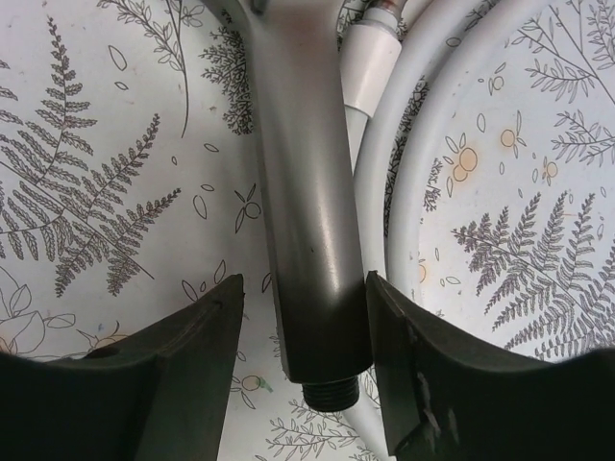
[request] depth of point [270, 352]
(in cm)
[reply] The depth is 17.2 cm.
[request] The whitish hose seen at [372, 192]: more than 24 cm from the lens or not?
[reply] No.
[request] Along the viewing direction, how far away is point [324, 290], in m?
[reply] Somewhere near 0.124 m.
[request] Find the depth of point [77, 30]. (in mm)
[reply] Point [77, 30] sits about 127 mm away.
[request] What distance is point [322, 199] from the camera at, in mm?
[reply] About 123 mm.
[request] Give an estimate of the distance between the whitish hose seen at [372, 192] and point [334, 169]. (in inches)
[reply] Around 1.4 in.
